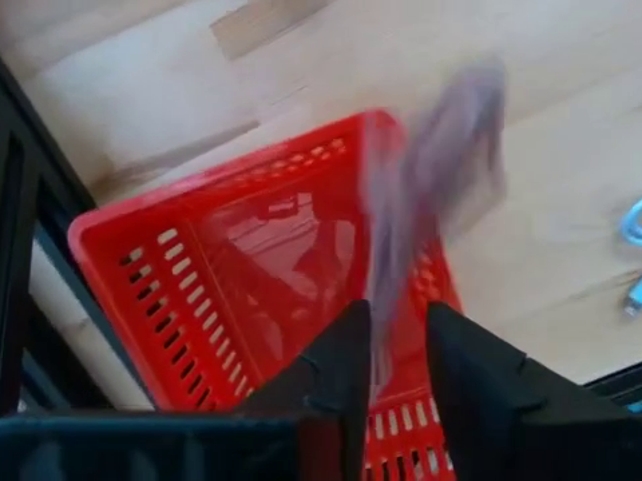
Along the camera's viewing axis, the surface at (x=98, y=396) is 237 mm out.
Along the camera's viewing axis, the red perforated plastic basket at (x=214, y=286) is 211 mm out.
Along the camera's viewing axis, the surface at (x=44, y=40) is 191 mm out.
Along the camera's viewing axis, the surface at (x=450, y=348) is 77 mm out.
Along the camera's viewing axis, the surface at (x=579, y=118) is 189 mm out.
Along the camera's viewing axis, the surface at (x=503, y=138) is 194 mm out.
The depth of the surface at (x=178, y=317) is 196 mm.
